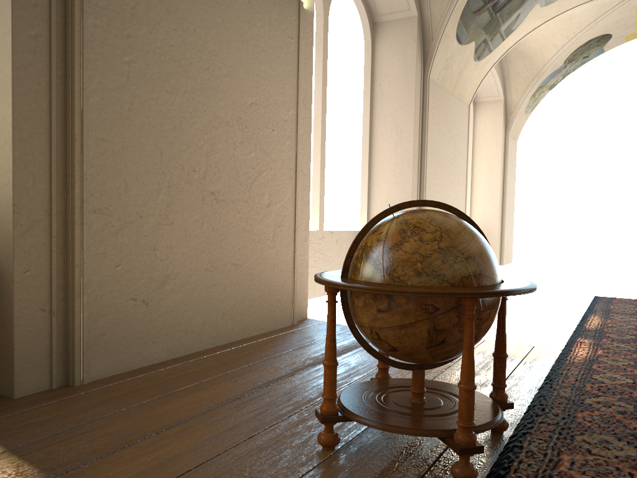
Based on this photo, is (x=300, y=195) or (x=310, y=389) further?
(x=300, y=195)

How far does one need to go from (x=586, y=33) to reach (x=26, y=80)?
51.6ft

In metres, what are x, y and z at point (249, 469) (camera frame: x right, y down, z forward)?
(-0.36, 1.15, 2.89)

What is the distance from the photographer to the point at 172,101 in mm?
4970

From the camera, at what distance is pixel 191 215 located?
525cm

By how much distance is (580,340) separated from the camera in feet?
20.4

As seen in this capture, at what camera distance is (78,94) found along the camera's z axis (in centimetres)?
414

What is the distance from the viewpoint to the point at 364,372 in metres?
4.79

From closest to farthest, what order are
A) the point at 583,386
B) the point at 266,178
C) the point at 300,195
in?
the point at 583,386, the point at 266,178, the point at 300,195

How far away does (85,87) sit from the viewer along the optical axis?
417cm

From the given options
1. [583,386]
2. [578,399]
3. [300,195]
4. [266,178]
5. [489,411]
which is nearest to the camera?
[489,411]

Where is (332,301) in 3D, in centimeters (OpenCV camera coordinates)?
(8, 29, 311)

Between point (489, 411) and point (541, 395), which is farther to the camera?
point (541, 395)

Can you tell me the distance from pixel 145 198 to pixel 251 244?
1.59m

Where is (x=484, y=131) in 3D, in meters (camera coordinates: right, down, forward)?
(5.29, -3.80, 17.60)

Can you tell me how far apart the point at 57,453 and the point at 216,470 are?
91cm

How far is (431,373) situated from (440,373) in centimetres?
8

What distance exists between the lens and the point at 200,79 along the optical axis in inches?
208

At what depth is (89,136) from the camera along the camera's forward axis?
4.24 metres

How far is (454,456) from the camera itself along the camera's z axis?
3.10 metres

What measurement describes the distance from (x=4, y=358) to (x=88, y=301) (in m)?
0.68

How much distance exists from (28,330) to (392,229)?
2758 millimetres

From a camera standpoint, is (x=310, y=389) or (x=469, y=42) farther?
(x=469, y=42)
